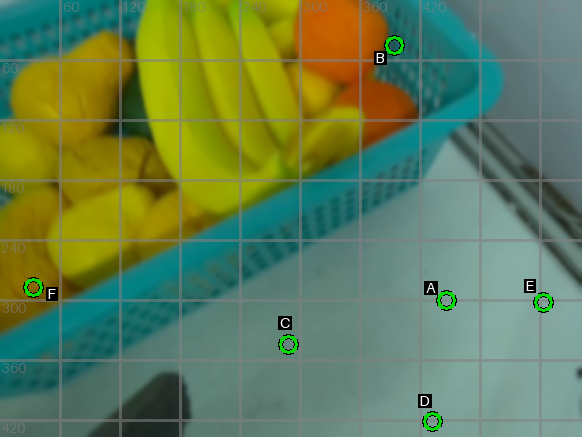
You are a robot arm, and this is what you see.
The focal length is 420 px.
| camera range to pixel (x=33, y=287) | 28.8 cm |
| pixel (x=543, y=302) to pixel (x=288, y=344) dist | 16.5 cm |
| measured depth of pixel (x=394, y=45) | 29.5 cm |
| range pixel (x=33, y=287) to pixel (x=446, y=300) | 24.8 cm |
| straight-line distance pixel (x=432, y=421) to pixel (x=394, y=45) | 23.5 cm |
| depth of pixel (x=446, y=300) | 26.7 cm |
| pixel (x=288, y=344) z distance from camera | 28.0 cm |
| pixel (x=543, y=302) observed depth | 25.1 cm |
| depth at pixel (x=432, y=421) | 23.9 cm |
